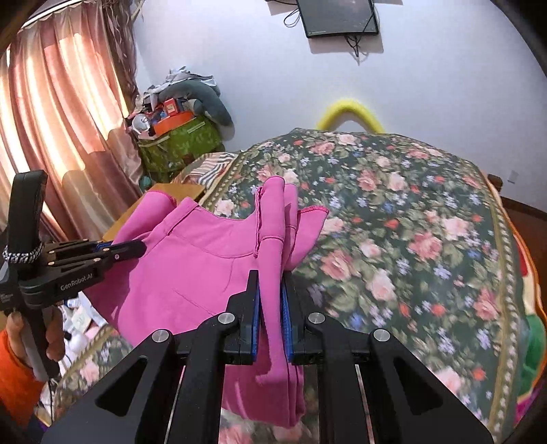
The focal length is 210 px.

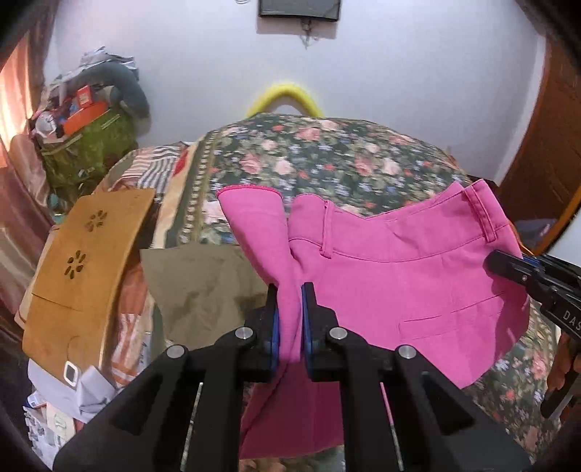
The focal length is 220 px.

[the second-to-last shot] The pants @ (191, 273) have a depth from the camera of 17.1 centimeters.
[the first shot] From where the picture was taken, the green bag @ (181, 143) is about 126.0 centimeters away.
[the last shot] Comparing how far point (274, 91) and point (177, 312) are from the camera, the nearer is point (177, 312).
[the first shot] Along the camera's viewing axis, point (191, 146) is 132.9 centimeters out.
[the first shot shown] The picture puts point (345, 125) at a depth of 112.4 centimeters.
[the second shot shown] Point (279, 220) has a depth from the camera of 13.1 centimeters.
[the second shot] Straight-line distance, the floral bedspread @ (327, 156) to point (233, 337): 48.3 centimeters.
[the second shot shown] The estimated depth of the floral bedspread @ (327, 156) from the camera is 49.2 centimeters.
